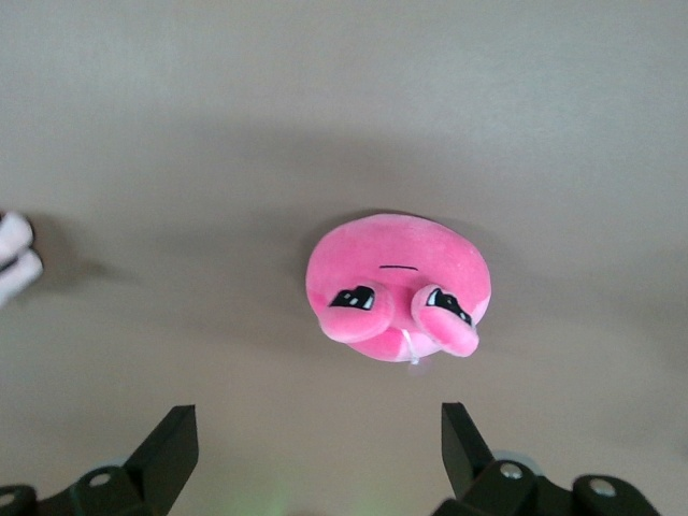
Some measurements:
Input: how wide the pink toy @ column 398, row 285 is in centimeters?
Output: 18.8
